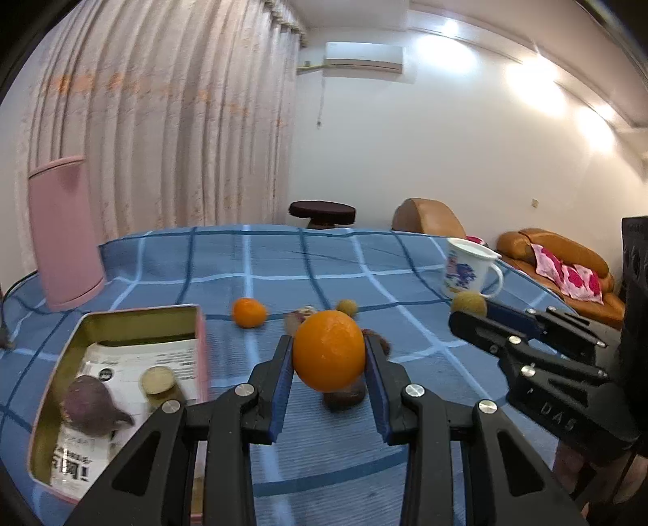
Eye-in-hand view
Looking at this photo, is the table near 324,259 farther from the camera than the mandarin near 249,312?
yes
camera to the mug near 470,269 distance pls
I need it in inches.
Roughly 14.4 inches from the viewpoint.
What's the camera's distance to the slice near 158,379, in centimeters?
It's about 15.1 centimeters away.
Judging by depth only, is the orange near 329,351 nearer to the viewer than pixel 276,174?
yes
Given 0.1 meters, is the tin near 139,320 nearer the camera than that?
no
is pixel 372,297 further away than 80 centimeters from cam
no
